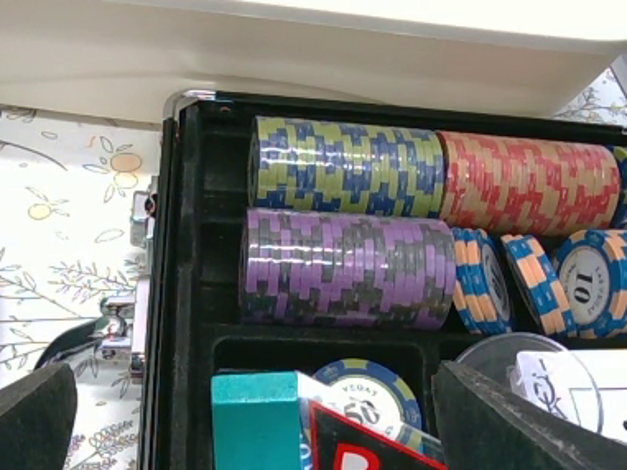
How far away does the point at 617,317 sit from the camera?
0.22 meters

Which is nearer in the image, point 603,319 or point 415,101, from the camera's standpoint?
point 603,319

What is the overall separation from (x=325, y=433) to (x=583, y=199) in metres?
0.13

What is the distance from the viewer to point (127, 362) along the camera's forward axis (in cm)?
19.1

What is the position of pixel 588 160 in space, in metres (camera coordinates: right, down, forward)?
(0.102, -0.027, 0.252)

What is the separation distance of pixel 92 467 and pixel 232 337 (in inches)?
2.33

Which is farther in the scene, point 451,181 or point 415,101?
point 415,101

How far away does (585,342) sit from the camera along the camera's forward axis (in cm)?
22.6

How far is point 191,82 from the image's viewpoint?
0.25m

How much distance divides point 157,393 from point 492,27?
16.5cm

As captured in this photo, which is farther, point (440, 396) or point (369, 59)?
point (369, 59)

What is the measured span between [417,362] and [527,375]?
3.5 cm

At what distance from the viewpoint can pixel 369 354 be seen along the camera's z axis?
8.34 inches

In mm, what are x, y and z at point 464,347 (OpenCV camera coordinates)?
(50, 37, 216)

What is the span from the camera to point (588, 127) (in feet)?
0.91

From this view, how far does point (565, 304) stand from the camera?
0.22m

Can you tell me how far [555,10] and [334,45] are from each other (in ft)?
0.26

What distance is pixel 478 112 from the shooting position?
0.27m

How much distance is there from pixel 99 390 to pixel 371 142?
5.00 inches

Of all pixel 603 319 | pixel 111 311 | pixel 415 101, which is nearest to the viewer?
pixel 111 311

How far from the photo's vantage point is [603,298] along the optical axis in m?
0.23

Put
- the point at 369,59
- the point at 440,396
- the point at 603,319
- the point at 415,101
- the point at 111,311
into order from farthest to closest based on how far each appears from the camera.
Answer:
the point at 415,101
the point at 369,59
the point at 603,319
the point at 111,311
the point at 440,396

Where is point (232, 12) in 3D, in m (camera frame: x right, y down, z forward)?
(-0.027, -0.073, 0.218)
